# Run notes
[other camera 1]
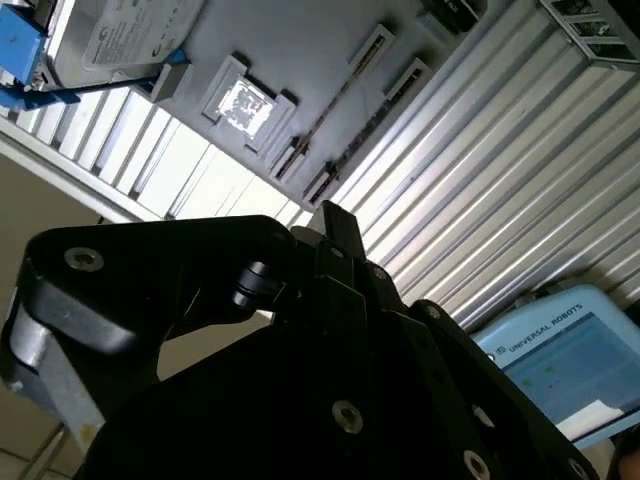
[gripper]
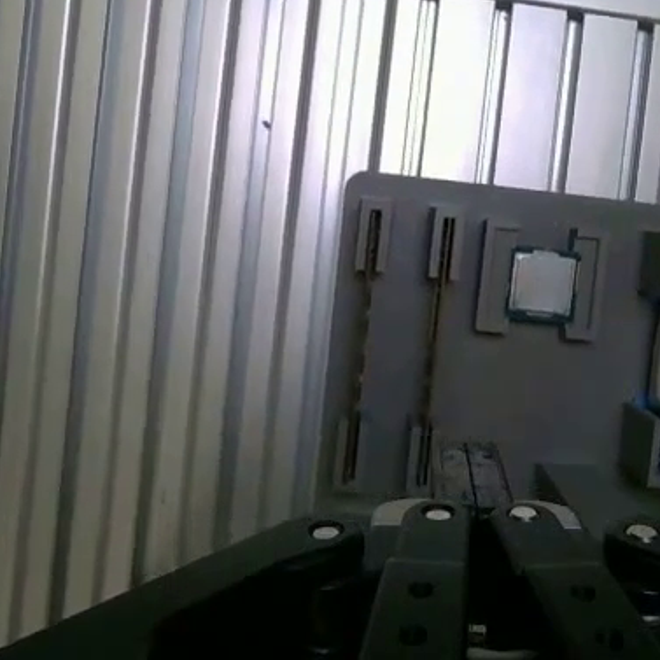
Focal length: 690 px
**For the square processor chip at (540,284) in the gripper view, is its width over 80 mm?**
no

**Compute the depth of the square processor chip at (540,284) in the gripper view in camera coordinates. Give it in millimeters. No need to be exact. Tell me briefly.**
I'd say 351 mm.

